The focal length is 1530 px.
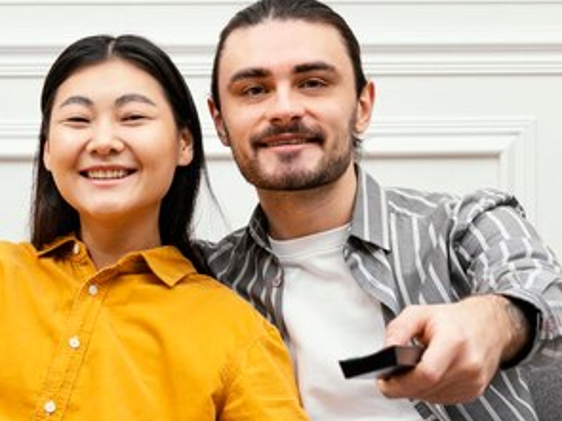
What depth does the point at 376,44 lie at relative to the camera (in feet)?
9.18

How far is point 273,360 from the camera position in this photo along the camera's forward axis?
1820 mm

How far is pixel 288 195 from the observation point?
1.94 metres

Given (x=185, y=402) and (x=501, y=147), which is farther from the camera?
(x=501, y=147)

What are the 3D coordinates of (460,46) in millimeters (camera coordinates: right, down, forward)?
(324, -297, 2817)

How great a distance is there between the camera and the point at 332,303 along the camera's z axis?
1.92 metres

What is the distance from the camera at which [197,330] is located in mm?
1840

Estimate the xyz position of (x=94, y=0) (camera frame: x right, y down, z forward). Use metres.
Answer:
(-0.34, -0.38, 2.76)

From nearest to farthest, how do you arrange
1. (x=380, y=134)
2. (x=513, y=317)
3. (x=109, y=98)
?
(x=513, y=317) < (x=109, y=98) < (x=380, y=134)

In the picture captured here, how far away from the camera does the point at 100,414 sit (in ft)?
5.82

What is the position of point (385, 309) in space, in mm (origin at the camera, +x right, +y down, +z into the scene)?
(127, 121, 1870)

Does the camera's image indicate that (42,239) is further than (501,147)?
No

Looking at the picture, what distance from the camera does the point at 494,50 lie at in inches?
111

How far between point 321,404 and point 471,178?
1.05 metres

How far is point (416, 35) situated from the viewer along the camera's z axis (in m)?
2.81

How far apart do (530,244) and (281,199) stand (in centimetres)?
33

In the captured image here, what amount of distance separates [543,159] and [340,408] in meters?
1.11

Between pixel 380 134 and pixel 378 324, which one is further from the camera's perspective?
pixel 380 134

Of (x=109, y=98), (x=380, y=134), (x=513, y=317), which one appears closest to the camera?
(x=513, y=317)

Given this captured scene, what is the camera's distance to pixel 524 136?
283 cm

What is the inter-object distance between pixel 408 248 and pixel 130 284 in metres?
0.35

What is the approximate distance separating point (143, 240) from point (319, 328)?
0.87 ft

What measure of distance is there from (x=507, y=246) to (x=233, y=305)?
0.34m
